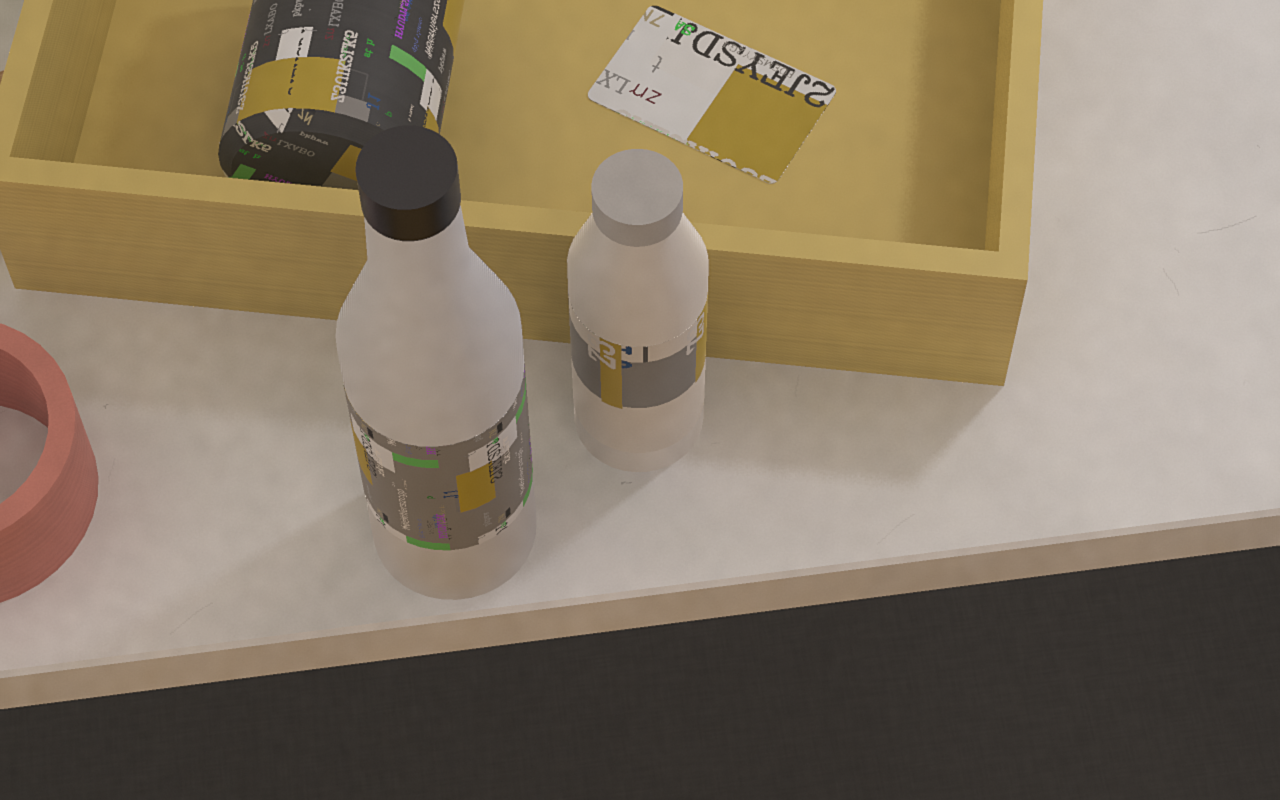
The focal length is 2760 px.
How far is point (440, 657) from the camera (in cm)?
201.5
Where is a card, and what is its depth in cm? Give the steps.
Position in the image: (712, 94)
Endpoints: (619, 50), (806, 137)
Apparent span = √((806 − 619)² + (137 − 50)²) = 206 px
Real span ≈ 8.5 cm
Depth = focal length × real span / apparent span = 2760 × 8.5 / 206 = 113.9 cm
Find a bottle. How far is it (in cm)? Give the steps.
Position in the image: (435, 380)
Endpoints: (342, 375), (522, 349)
Apparent span = √((522 − 342)² + (375 − 349)²) = 182 px
Real span ≈ 5.8 cm
Depth = focal length × real span / apparent span = 2760 × 5.8 / 182 = 88.0 cm
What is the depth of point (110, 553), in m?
1.01
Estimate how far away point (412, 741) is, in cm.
198.3
